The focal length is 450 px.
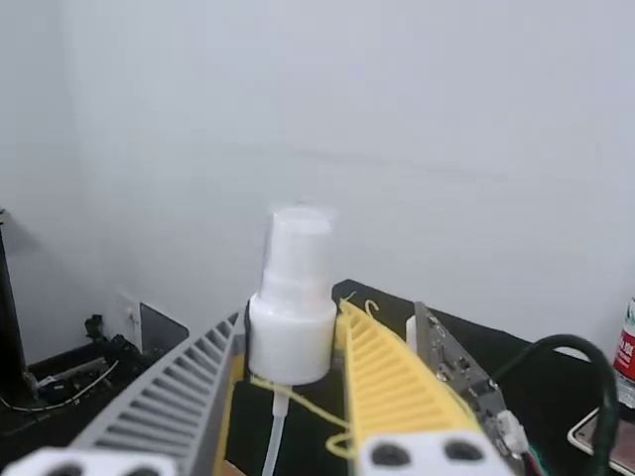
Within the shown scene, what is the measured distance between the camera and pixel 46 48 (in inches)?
62.04

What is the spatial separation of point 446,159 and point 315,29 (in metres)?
0.37

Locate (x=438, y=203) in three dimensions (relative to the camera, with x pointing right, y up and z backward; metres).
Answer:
(0.235, 0.051, -0.808)

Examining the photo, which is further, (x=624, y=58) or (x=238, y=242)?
(x=238, y=242)

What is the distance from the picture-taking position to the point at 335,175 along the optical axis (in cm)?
93.2

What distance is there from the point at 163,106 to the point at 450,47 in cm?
82.1

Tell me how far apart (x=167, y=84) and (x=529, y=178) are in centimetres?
94.0

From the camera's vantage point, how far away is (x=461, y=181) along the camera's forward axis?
2.536ft

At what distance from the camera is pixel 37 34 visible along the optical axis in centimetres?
155.6

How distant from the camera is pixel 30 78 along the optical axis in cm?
158.9

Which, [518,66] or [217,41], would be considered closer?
[518,66]

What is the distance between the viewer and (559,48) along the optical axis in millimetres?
640

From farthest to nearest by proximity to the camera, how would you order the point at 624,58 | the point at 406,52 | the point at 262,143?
the point at 262,143, the point at 406,52, the point at 624,58

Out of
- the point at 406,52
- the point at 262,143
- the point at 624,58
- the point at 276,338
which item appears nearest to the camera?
the point at 276,338

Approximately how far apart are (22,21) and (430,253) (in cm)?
158.0

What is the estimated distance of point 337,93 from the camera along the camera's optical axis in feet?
2.90

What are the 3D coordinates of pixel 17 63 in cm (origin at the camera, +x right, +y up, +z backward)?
(-100.7, 58.5, -156.4)

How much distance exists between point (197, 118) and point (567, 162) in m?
0.86

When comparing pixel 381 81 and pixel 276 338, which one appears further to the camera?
pixel 381 81

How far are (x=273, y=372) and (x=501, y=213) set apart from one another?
27.81 inches

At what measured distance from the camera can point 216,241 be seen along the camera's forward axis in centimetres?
124.9

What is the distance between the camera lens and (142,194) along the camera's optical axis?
56.65 inches

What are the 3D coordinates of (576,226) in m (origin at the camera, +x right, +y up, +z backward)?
(0.405, 0.008, -0.679)
